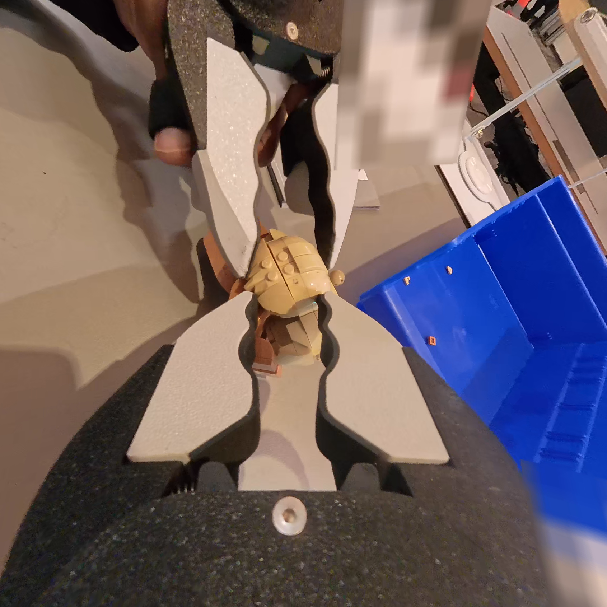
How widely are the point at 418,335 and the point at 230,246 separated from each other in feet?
0.504

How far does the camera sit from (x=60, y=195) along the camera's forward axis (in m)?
0.166

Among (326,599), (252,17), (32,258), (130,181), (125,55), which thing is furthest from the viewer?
(125,55)

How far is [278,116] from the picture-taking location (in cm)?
17.3

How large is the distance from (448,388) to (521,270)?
40.0 cm

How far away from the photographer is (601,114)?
1.871m

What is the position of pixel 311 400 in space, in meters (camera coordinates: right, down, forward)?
(0.006, 0.073, 0.212)

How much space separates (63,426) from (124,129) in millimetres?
192

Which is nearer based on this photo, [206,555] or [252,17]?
[206,555]

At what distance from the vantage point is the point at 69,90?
18.7cm

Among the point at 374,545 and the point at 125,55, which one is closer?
the point at 374,545

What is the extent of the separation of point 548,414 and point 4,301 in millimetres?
434

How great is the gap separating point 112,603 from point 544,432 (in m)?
0.353

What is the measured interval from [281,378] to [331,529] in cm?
16.1

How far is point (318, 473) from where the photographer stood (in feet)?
0.650

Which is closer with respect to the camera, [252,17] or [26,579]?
[26,579]

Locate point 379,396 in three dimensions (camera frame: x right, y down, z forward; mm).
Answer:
(20, 25, 77)

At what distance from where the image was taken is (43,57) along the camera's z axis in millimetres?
185

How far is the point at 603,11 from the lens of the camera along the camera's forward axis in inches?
14.57

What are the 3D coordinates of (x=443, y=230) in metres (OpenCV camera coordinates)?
(0.178, -0.091, 0.384)

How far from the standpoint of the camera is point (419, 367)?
0.289 feet

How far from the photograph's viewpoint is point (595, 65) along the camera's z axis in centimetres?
37.7

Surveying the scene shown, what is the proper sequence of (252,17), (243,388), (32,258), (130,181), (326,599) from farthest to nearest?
(130,181) → (32,258) → (252,17) → (243,388) → (326,599)
